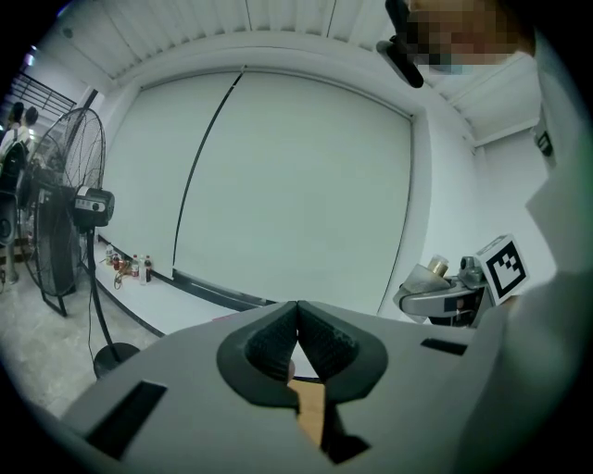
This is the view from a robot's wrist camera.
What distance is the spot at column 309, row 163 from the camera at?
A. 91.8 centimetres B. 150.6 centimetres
A. 91.8 centimetres
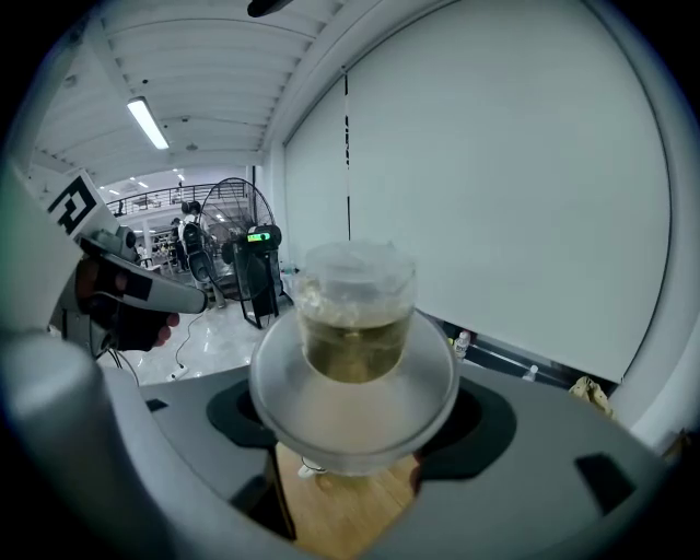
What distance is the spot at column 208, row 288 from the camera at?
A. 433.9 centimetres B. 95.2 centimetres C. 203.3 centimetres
C. 203.3 centimetres
